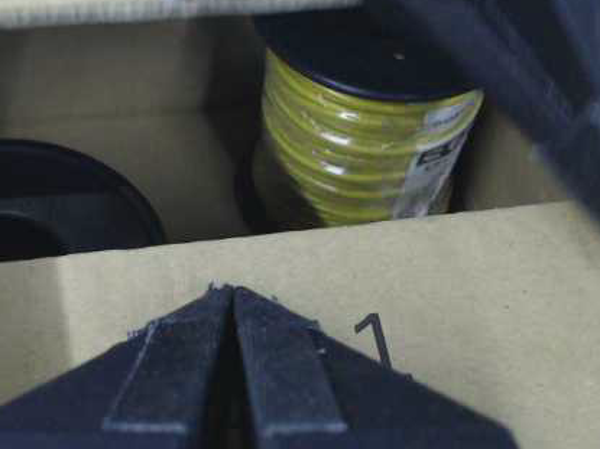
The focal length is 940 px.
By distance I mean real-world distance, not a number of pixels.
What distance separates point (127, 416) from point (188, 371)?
0.55 inches

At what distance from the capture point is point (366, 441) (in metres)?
0.092

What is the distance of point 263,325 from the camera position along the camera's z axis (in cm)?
13.4

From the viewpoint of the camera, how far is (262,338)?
5.03 inches

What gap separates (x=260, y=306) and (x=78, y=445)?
5.9cm

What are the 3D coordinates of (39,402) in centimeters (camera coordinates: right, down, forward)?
(-2.9, 2.0, 10.4)

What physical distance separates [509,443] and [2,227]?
5.26 inches

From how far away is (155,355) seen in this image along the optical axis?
0.120m

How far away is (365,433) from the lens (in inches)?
3.72

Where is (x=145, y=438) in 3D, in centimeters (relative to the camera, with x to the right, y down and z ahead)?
(-1.6, 2.2, 9.4)

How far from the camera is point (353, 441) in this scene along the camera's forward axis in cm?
9.3

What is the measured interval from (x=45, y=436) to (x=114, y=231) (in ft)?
0.349

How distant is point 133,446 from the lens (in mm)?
93

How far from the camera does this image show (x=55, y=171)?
20.3cm

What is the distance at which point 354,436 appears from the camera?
9.4cm

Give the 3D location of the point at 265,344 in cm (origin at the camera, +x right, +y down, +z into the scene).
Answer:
(-0.5, 1.6, 12.5)
